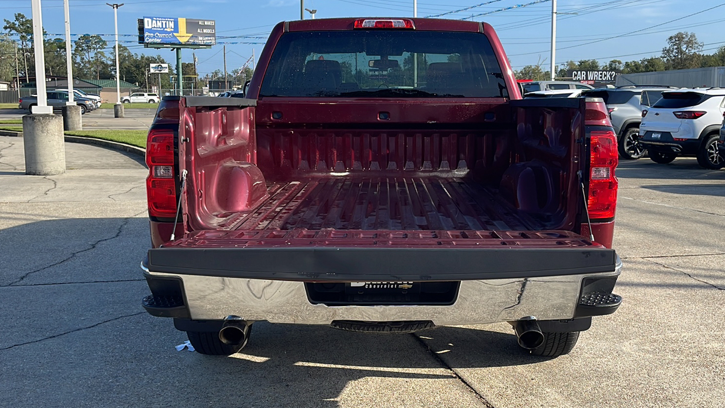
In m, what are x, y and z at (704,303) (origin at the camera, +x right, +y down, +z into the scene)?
(2.60, 0.76, 5.61)

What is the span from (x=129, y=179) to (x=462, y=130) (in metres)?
9.35

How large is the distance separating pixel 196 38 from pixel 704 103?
56001mm

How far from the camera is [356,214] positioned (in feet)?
14.4

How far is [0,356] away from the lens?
14.9ft

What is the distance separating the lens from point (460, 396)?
3.92 metres

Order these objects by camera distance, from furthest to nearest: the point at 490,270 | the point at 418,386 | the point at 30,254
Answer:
the point at 30,254, the point at 418,386, the point at 490,270

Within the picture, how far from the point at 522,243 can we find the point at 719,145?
40.6ft

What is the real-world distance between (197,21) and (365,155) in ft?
210

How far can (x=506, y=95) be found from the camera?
5301 mm

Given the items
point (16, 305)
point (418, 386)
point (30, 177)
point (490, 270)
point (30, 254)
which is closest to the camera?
point (490, 270)

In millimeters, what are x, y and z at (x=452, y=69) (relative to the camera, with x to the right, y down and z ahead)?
(660, -984, 5455)

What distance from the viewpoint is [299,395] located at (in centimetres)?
396

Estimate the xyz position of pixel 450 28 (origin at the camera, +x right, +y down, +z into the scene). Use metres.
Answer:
(0.64, -1.27, 5.40)

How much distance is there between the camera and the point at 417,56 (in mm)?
5465

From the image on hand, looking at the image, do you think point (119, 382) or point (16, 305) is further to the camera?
point (16, 305)

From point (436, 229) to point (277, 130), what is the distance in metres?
1.78

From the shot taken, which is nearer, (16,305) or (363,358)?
(363,358)

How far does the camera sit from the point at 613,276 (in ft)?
11.0

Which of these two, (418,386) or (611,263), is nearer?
(611,263)

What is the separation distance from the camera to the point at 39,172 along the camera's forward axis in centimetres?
1361

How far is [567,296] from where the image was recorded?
3365 millimetres

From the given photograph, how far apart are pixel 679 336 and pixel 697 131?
1198 centimetres
